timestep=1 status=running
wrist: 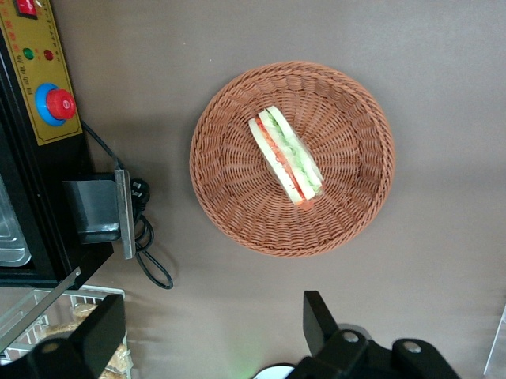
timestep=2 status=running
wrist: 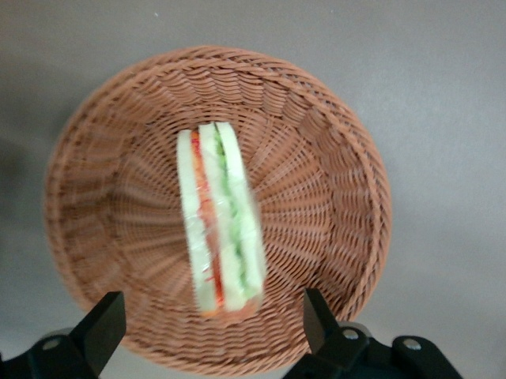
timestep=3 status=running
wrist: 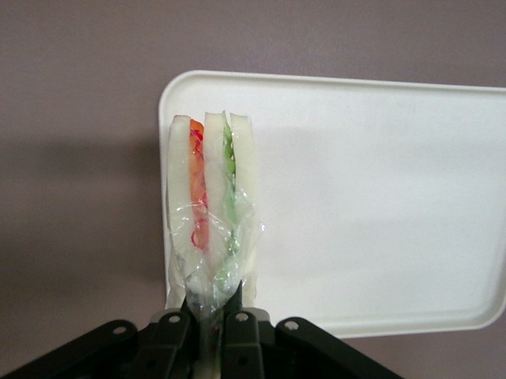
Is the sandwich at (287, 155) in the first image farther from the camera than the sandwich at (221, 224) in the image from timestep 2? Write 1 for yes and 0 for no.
1
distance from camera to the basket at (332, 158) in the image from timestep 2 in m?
0.270 m
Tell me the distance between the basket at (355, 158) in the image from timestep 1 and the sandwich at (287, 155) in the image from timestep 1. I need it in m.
0.136 m
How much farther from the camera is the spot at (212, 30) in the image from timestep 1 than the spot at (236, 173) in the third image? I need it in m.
0.288 m
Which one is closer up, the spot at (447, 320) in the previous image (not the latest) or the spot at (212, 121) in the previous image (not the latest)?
the spot at (212, 121) in the previous image (not the latest)
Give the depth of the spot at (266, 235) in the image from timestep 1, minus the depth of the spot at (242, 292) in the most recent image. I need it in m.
0.368 m
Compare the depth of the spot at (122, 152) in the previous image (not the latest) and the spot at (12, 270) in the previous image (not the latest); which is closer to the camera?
the spot at (122, 152) in the previous image (not the latest)
